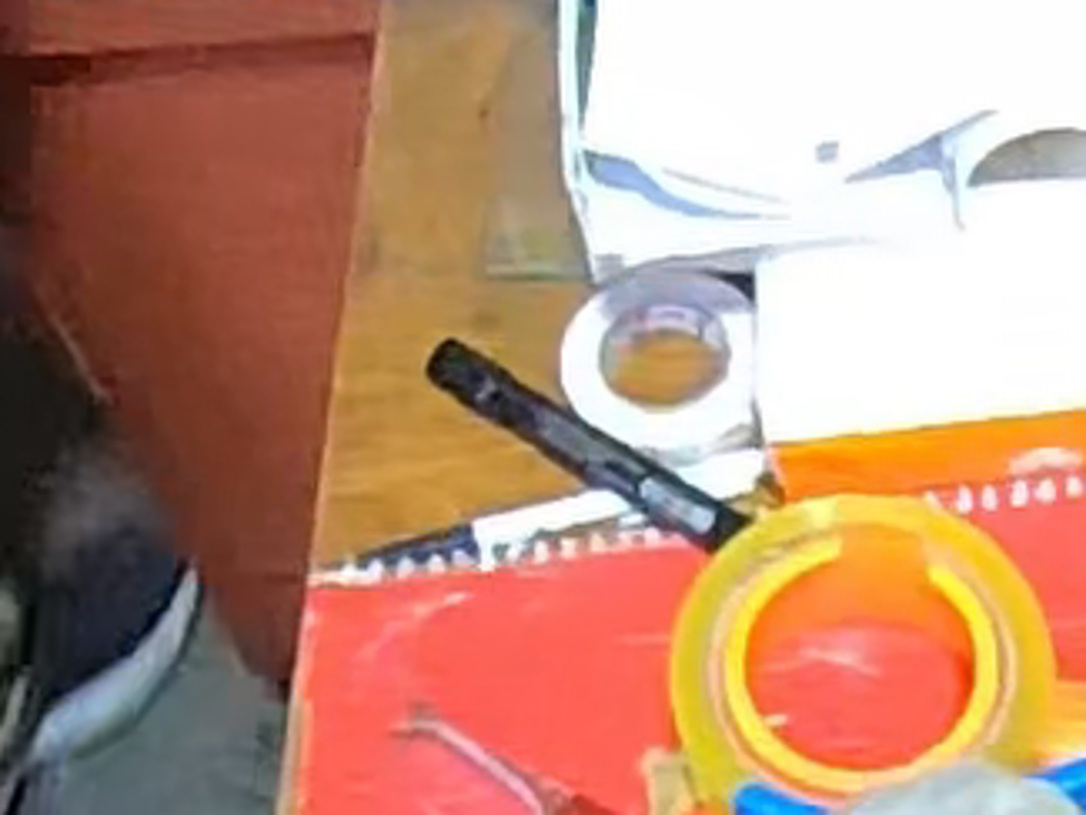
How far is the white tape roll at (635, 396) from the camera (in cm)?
67.9
